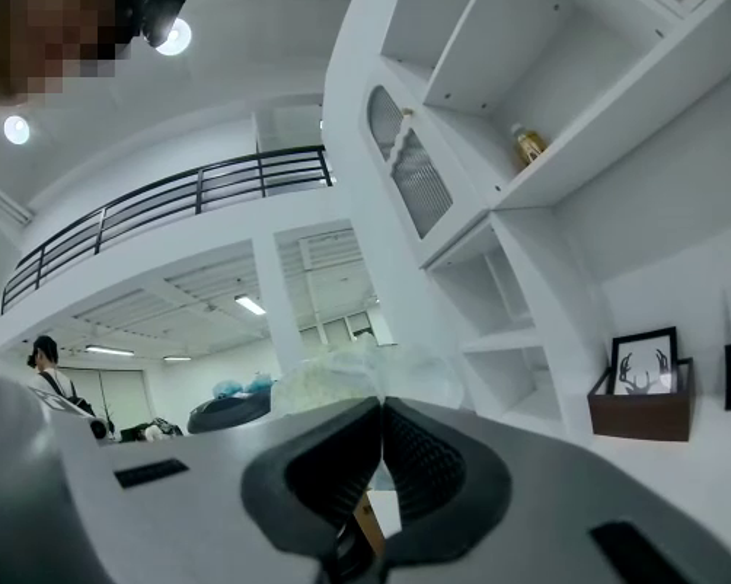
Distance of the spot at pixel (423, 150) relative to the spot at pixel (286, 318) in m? 1.70 meters
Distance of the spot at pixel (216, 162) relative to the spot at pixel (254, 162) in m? 0.69 meters
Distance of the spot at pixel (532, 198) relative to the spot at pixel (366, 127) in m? 0.64 meters
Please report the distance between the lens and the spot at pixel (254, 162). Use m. 2.50 meters
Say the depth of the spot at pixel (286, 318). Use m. 1.85 meters
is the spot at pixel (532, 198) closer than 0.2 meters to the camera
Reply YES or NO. NO
